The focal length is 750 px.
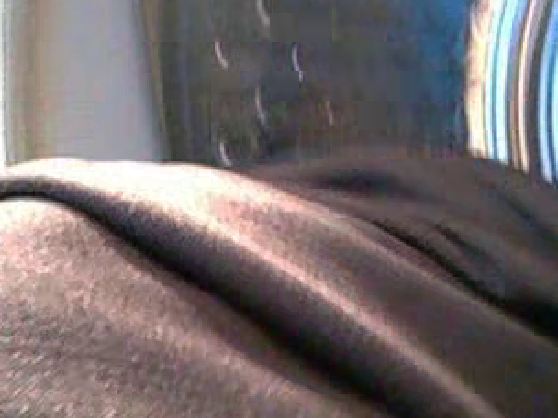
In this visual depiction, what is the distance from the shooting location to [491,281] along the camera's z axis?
3.69 inches

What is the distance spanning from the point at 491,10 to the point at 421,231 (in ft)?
1.690

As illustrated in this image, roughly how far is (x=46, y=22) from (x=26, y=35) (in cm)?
1.1

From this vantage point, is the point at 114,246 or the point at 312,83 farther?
the point at 312,83

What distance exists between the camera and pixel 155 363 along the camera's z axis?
6.1 centimetres

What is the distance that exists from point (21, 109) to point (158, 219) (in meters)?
0.212

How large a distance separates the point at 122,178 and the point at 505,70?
0.547 meters

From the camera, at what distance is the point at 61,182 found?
75mm

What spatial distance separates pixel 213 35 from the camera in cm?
40.5

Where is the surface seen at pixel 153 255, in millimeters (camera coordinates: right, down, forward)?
(-12, 5, 72)

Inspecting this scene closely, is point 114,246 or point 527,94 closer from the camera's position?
point 114,246

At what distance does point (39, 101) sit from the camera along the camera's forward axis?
0.895 feet

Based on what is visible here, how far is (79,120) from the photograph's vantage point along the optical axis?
29.4 cm

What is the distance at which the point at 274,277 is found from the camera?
0.232 ft

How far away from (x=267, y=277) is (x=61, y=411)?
23 millimetres

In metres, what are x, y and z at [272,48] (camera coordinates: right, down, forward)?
(-0.004, -0.096, 0.449)

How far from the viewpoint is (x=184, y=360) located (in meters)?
0.062

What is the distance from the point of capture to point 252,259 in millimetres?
71

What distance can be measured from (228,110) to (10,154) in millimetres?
183

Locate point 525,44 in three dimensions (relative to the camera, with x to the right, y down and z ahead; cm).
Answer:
(18.9, -12.5, 57.6)
